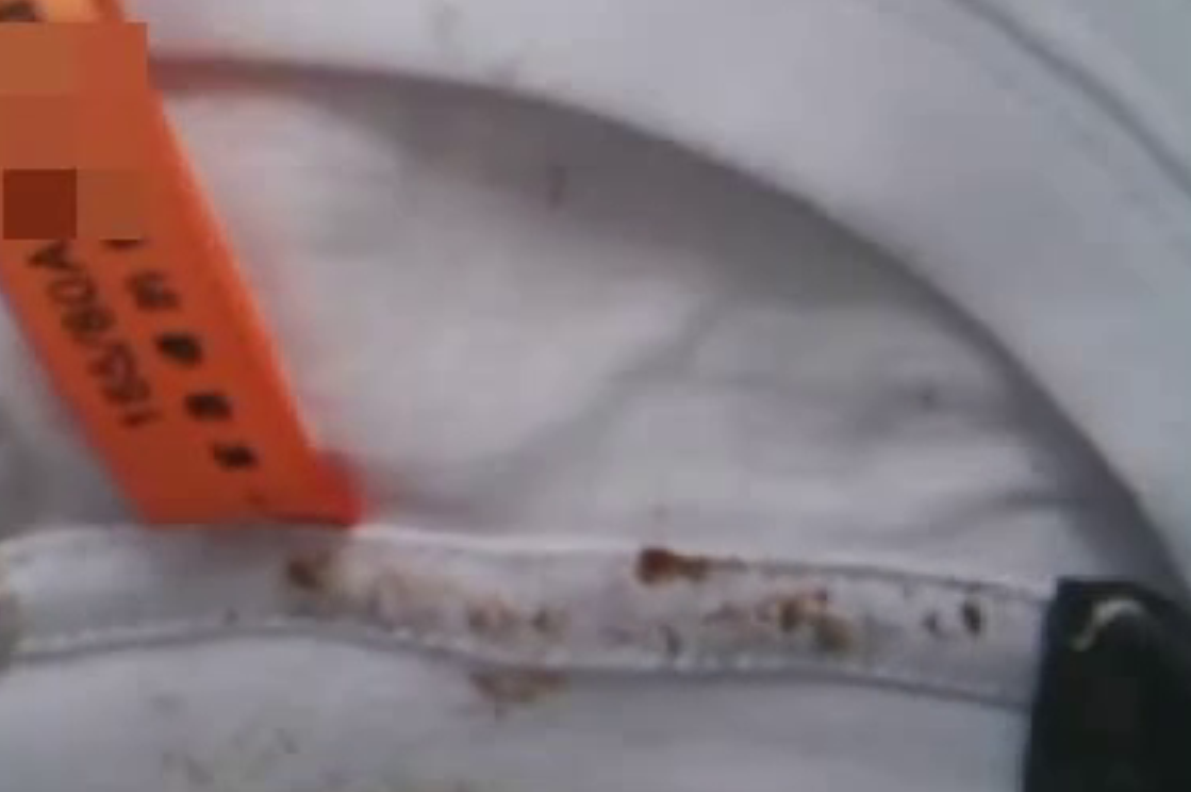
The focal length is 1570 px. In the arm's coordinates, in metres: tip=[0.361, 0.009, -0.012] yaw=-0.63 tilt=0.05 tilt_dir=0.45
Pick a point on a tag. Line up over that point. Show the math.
Tag: at (97, 247)
Going straight down, the gripper lands at: (433, 693)
Offset right in the picture ~ -0.021 m
Offset up in the picture ~ 0.040 m
Picture right, in the arm's axes = (cos(yaw), sin(yaw)) = (cos(-0.63), sin(-0.63)) = (0.808, -0.589)
Picture up, in the arm's axes = (-sin(yaw), cos(yaw)) = (0.589, 0.808)
Move = offset right * picture right + offset up * picture up = -0.021 * (0.808, -0.589) + 0.040 * (0.589, 0.808) = (0.007, 0.045) m
Target = tip + move = (0.361, 0.009) + (0.007, 0.045) = (0.368, 0.054) m
Distance to move = sqrt(0.007**2 + 0.045**2) = 0.046 m
Lined up already (within 0.02 m)? 0.046 >= 0.02, so no
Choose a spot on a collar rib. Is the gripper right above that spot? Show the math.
Collar rib: at (451, 633)
Going straight down, the gripper lands at: (433, 693)
Offset right in the picture ~ 0.001 m
Offset up in the picture ~ 0.009 m
Picture right, in the arm's axes = (cos(yaw), sin(yaw)) = (cos(-0.63), sin(-0.63)) = (0.808, -0.589)
Picture up, in the arm's axes = (-sin(yaw), cos(yaw)) = (0.589, 0.808)
Move = offset right * picture right + offset up * picture up = 0.001 * (0.808, -0.589) + 0.009 * (0.589, 0.808) = (0.006, 0.007) m
Target = tip + move = (0.361, 0.009) + (0.006, 0.007) = (0.367, 0.016) m
Distance to move = sqrt(0.006**2 + 0.007**2) = 0.009 m
Lined up (within 0.02 m)? 0.009 < 0.02, so yes
